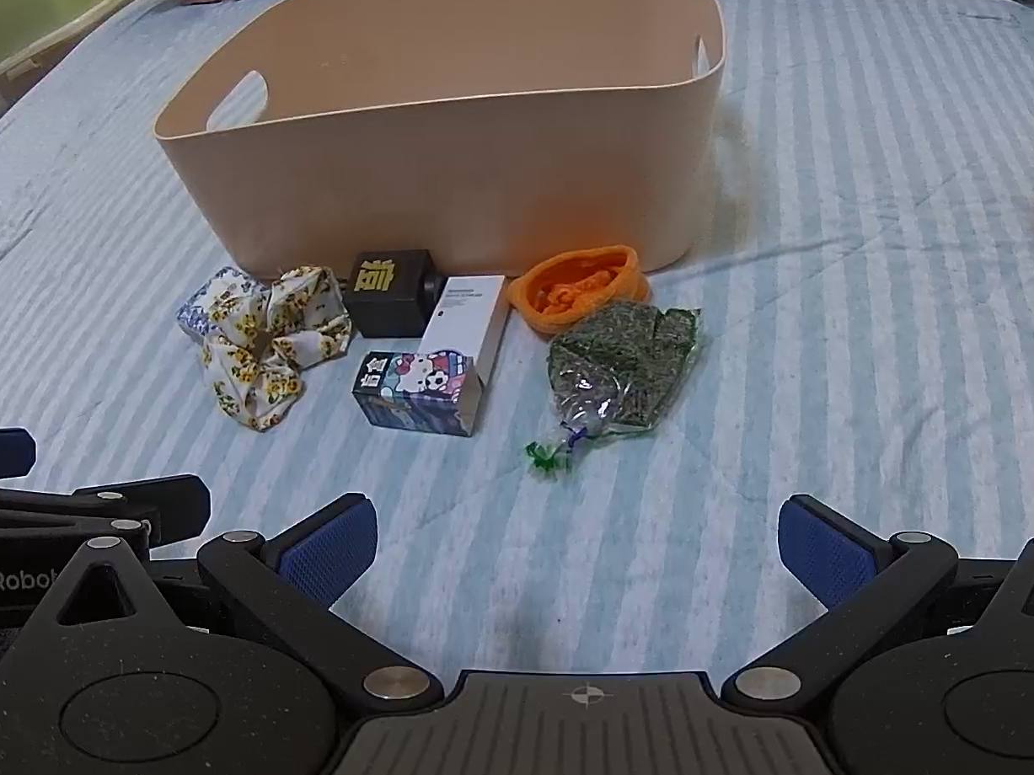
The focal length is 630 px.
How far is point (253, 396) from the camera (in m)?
0.271
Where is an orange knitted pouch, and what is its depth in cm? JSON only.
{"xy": [582, 291], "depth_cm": 29.6}
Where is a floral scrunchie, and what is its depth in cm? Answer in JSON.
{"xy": [270, 345], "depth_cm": 28.2}
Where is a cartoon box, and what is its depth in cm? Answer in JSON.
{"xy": [418, 396], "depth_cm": 25.1}
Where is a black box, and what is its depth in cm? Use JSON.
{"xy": [388, 295], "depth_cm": 28.7}
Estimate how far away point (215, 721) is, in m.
0.045
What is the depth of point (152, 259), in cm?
36.6
